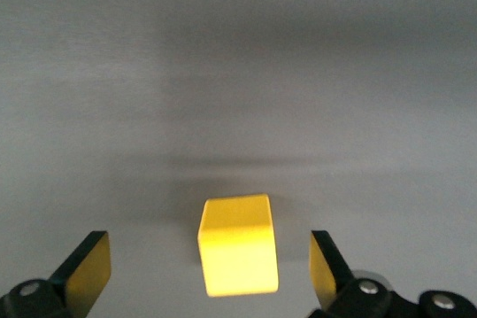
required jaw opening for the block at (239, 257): 51 mm
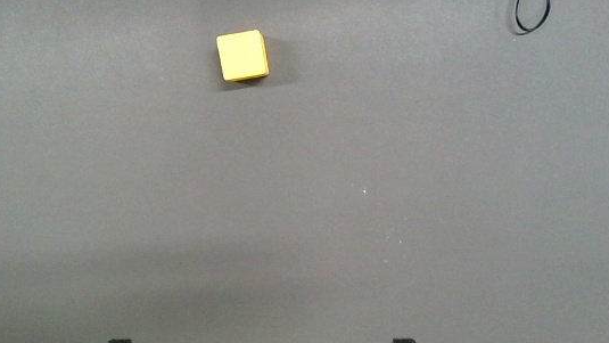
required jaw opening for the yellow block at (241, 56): 52 mm
